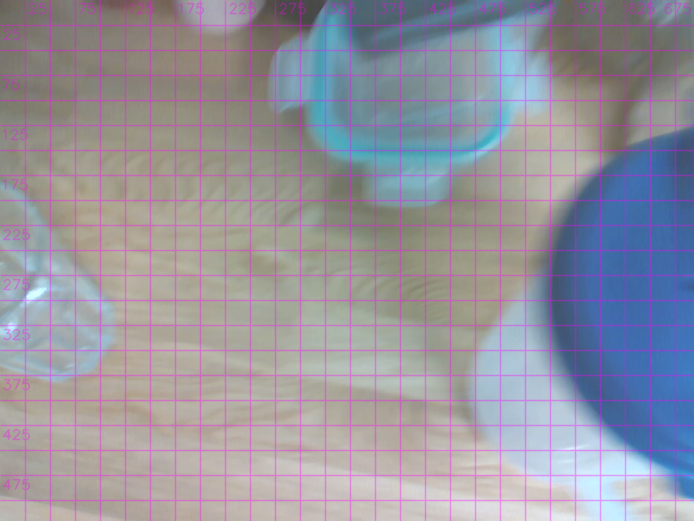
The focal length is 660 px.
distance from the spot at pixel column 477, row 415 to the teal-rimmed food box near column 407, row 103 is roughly 203mm
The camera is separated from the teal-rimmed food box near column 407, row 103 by 426mm.
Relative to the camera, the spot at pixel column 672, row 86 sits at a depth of 474mm.
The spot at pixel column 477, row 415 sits 411mm from the camera.
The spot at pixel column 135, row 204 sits 466mm from the camera.
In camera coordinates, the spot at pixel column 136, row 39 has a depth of 512mm.
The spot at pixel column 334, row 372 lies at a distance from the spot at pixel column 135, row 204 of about 185mm.
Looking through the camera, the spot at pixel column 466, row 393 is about 424mm away.
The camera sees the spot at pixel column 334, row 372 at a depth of 428mm.
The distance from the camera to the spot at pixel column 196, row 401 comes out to 422mm.
